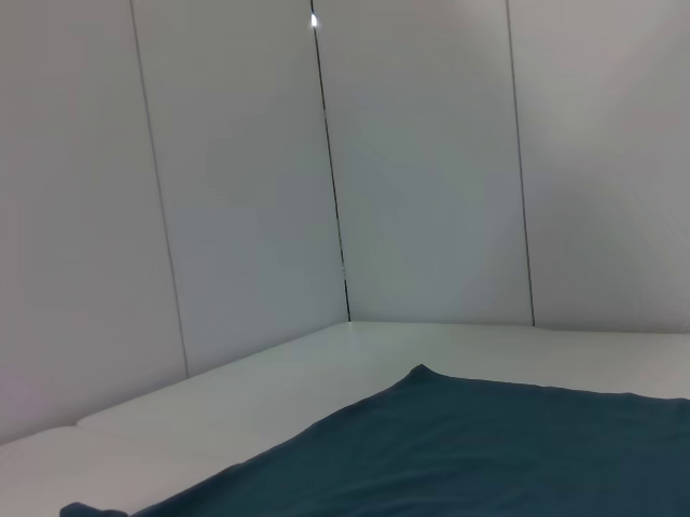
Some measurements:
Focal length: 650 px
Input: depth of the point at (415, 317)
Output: 1.220 meters
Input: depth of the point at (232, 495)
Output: 0.566 meters
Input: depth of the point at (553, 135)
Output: 1.002 meters
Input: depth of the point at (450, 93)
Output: 1.105 meters
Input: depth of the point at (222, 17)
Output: 1.115 meters
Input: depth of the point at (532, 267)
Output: 1.056 meters
